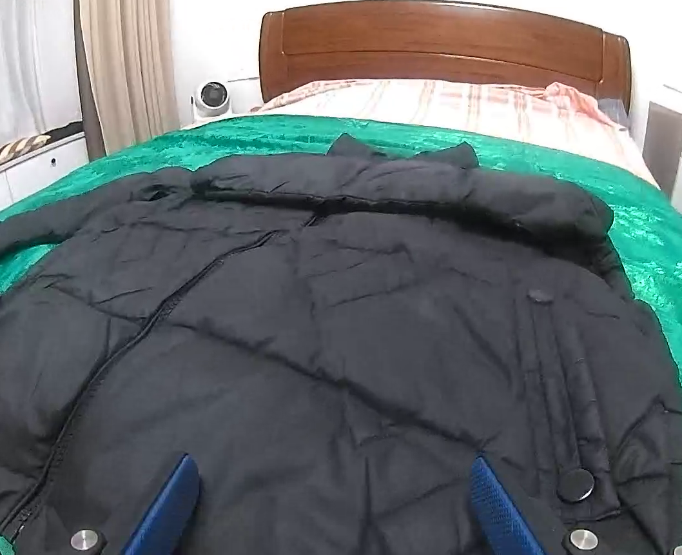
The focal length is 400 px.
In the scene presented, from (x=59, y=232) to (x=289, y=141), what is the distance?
0.481 m

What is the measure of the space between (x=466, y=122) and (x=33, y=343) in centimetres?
134.9

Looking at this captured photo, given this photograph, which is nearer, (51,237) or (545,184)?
(545,184)

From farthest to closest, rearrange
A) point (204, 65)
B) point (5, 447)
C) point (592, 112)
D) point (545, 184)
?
point (204, 65) → point (592, 112) → point (545, 184) → point (5, 447)

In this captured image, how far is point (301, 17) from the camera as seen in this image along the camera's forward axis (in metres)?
1.735

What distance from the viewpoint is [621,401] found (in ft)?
0.338

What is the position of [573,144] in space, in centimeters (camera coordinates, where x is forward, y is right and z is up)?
(111.3, 76.0, 47.3)

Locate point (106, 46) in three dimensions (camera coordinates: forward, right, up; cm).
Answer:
(165.0, -124.5, 134.8)

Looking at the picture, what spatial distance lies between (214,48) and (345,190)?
90.50 inches

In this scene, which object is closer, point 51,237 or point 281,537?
point 281,537

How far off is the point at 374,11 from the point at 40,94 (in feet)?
6.744

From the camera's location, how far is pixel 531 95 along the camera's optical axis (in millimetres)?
1405

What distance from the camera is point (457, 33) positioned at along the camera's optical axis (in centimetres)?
152.3

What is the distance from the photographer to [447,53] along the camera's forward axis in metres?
1.570

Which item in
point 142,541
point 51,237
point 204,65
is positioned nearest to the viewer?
point 142,541

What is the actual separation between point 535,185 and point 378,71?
1677 mm

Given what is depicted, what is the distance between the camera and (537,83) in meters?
1.461

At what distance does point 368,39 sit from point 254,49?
0.693 m

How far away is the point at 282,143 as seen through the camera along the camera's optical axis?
74.1cm

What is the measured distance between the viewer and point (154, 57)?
6.545 feet

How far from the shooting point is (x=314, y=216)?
32.4 cm

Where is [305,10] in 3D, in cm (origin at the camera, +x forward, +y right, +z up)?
(171.6, -16.5, 139.4)

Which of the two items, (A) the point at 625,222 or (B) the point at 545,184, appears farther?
(A) the point at 625,222
